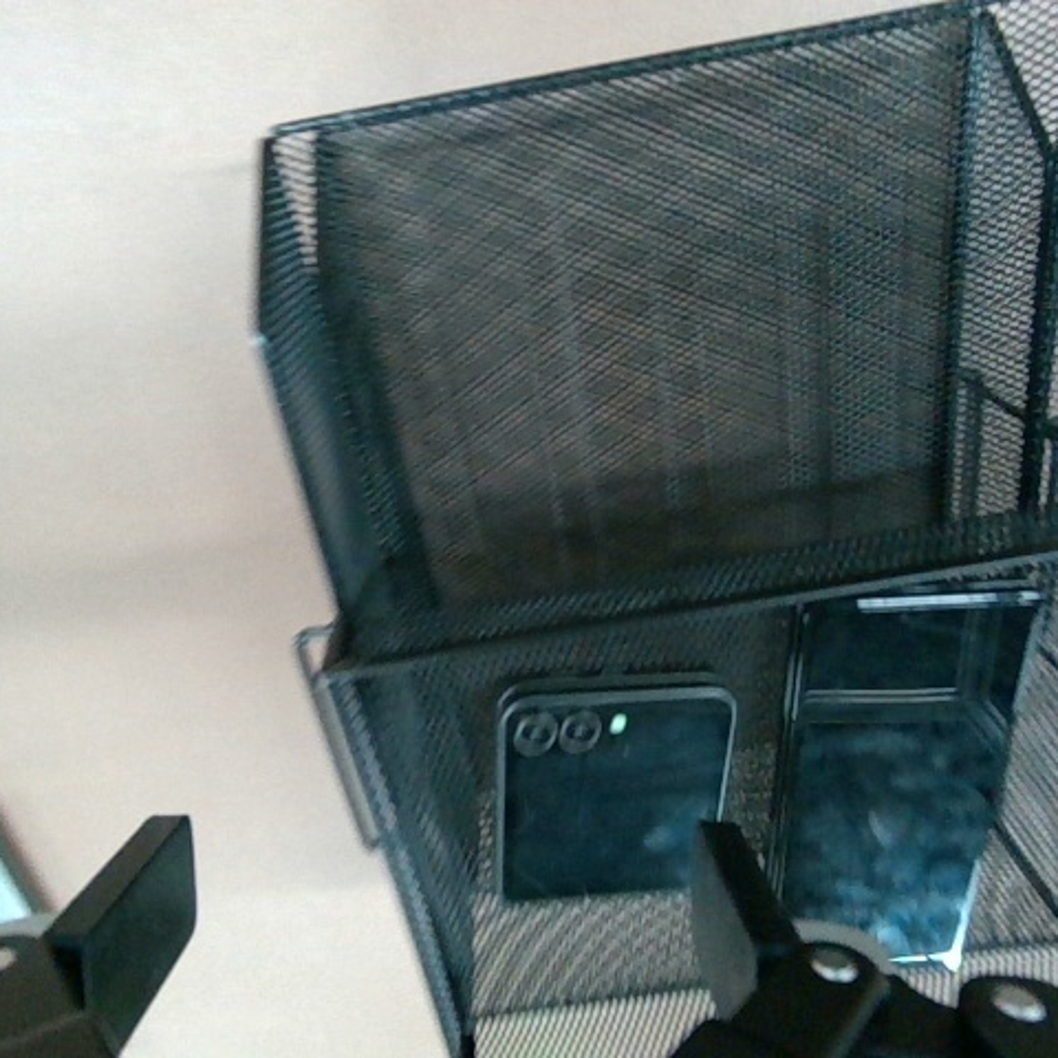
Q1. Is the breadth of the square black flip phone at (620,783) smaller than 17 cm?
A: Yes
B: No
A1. A

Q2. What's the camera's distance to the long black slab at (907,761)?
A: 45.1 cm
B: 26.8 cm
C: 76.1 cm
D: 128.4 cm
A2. B

